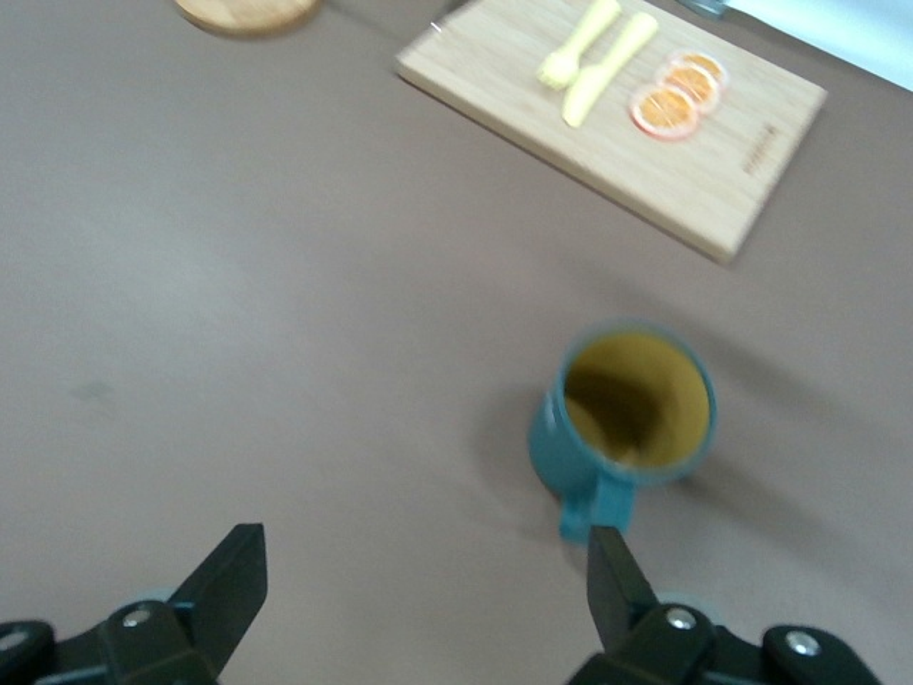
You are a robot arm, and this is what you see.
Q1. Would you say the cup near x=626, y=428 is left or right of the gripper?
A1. right

